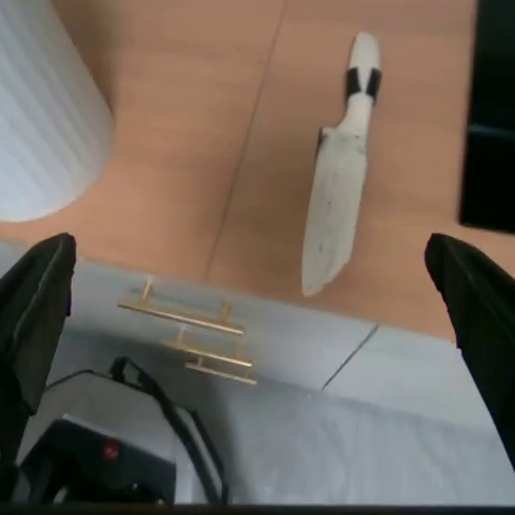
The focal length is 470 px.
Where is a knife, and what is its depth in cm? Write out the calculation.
Position in the image: (339, 186)
Edge pixels: (316, 161), (367, 170)
Apparent span = sqrt((367 - 316)^2 + (170 - 161)^2) = 52 px
Actual span: about 4.5 cm
Depth = focal length * actual span / apparent span = 470 * 4.5 / 52 = 40.7 cm
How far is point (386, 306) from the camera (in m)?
0.383
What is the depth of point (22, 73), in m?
0.309
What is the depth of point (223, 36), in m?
0.505
